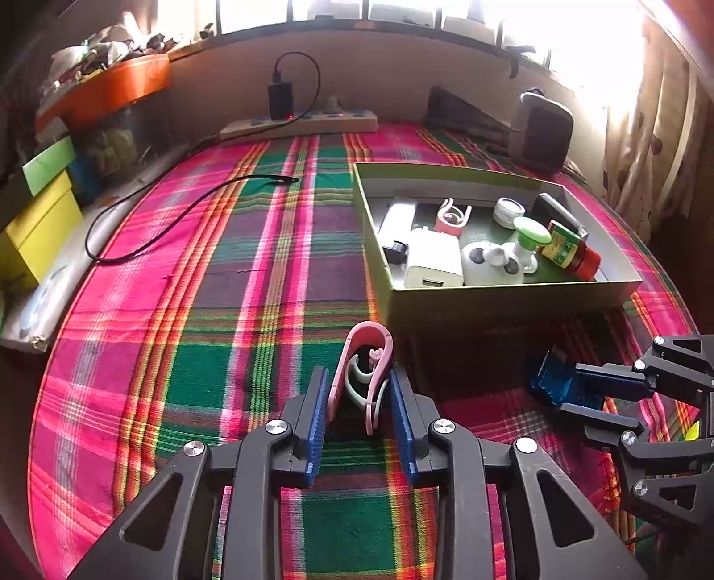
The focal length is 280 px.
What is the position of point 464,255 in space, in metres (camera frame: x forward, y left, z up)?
(0.164, -0.068, 0.031)

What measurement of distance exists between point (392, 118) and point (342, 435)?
0.55 meters

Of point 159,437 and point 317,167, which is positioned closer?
point 159,437

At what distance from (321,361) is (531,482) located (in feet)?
0.35

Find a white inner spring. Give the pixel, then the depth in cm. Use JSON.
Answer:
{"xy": [364, 370], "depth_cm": 12.4}

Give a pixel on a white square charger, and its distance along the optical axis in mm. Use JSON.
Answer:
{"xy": [433, 259], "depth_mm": 152}

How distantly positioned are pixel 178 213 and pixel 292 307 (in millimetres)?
182

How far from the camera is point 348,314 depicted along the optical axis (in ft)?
0.50

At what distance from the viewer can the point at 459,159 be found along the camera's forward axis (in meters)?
0.32

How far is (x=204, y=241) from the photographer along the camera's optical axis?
19.4cm

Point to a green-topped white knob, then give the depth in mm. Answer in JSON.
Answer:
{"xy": [529, 237], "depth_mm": 159}

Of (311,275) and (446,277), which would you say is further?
(311,275)

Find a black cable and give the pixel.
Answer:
(183, 213)

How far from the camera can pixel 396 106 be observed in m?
0.43

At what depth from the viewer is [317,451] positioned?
78mm

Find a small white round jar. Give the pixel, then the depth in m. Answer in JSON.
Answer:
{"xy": [509, 210], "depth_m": 0.204}

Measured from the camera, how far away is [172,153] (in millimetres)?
370

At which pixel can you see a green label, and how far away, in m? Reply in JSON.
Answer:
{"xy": [569, 248], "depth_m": 0.168}

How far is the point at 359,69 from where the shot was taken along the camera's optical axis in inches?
14.61

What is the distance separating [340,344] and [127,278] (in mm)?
186

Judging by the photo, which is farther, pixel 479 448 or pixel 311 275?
pixel 311 275

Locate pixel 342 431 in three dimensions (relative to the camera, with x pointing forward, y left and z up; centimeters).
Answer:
(11.4, 0.7, -5.7)

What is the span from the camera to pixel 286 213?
0.22 metres
